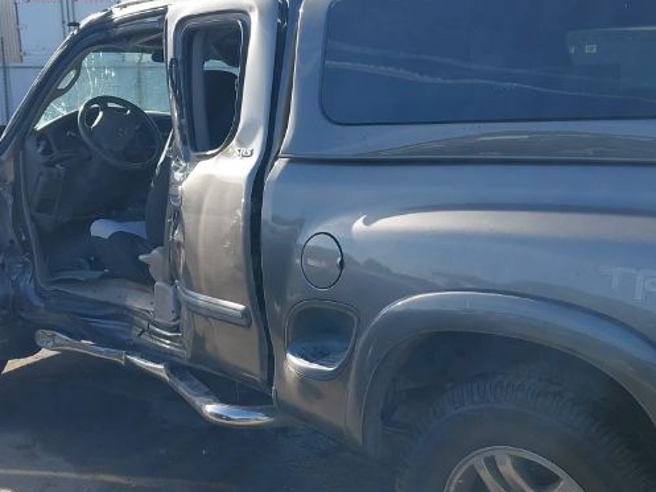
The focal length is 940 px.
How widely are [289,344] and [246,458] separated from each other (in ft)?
4.38

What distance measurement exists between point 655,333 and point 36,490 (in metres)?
2.98

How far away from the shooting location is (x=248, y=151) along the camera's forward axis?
352 centimetres

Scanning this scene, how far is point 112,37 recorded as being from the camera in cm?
445

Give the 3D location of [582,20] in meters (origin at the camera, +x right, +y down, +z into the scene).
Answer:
(0.76, -0.68, 2.79)

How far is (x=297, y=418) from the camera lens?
10.9 ft

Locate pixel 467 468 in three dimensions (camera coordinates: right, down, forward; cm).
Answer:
(42, 66, 276)

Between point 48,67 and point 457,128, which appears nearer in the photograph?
point 457,128

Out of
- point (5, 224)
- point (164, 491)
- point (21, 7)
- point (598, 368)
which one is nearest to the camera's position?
point (598, 368)

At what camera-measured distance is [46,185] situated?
16.7 ft

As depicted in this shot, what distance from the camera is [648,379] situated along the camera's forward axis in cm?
228

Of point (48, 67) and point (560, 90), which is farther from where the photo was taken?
point (48, 67)

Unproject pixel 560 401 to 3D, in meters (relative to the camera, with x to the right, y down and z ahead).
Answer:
(0.64, 0.43, 2.55)

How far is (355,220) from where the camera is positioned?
9.90 ft

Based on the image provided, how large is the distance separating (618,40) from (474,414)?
118 centimetres

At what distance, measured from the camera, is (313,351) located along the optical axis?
10.6ft

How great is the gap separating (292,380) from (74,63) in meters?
2.22

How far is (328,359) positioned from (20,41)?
2033 centimetres

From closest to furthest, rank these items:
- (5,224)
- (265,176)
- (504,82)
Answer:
(504,82) → (265,176) → (5,224)

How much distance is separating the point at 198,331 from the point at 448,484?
139 centimetres

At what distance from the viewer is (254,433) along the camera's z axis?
15.5 feet

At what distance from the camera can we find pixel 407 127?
3065 mm

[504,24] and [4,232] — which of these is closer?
[504,24]
